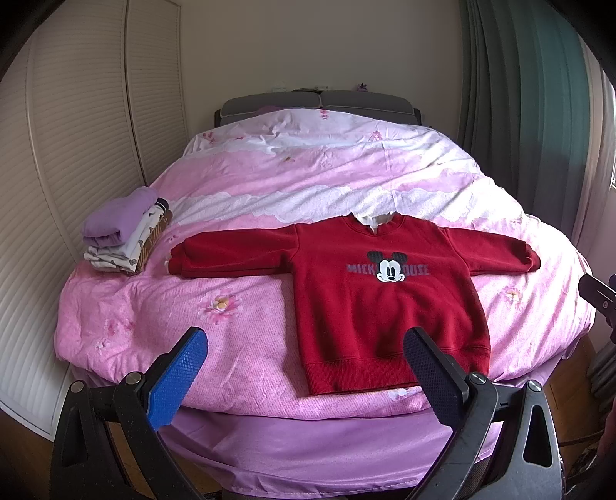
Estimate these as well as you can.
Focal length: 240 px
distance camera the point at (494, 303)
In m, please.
0.362 meters

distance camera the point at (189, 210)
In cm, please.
63.9 centimeters

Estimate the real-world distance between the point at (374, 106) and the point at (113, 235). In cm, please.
213.5 centimeters

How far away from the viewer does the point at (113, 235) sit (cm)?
40.4 centimeters

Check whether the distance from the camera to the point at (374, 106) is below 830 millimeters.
no

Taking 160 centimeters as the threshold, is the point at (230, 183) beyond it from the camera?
no

